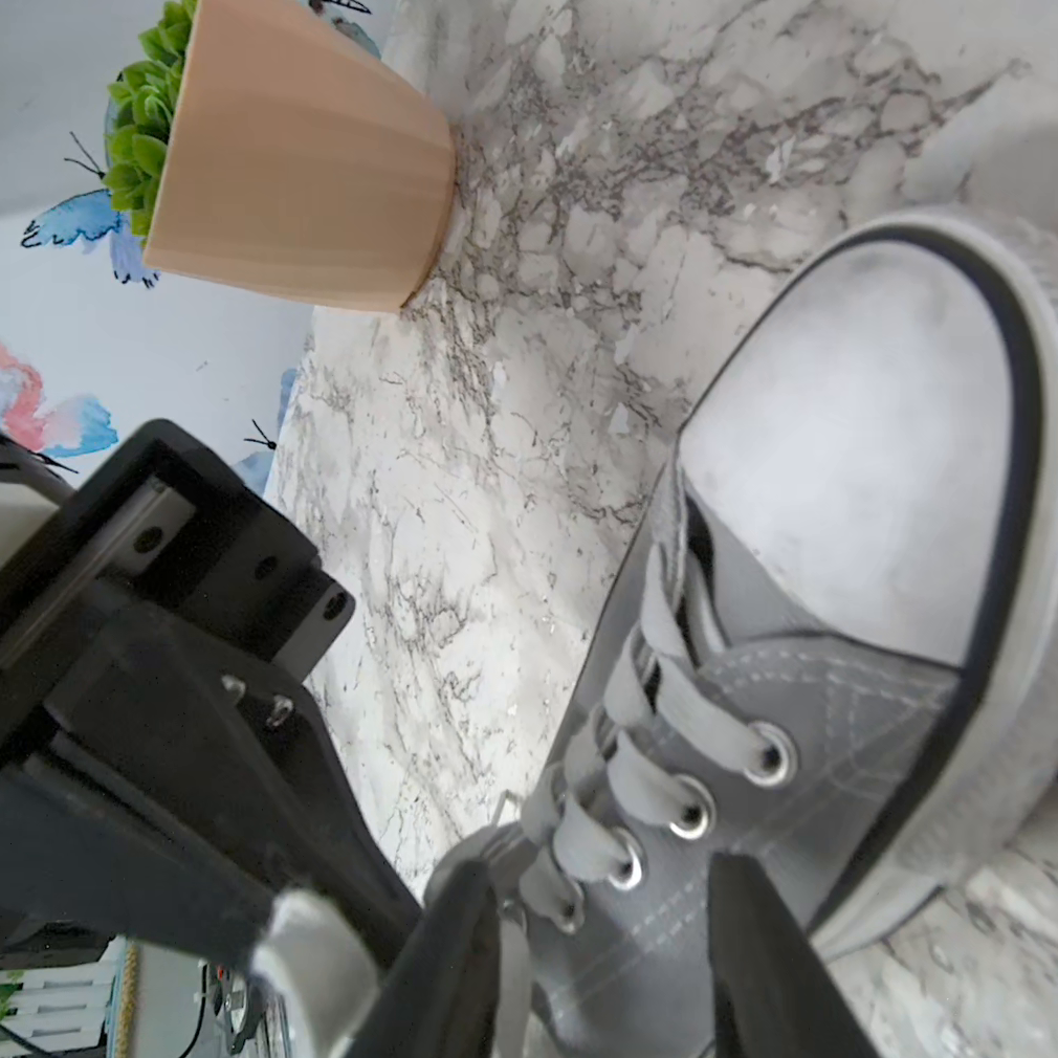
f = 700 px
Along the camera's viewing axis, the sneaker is 10 cm out.
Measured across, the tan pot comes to 12 cm.
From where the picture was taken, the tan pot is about 32 cm away.
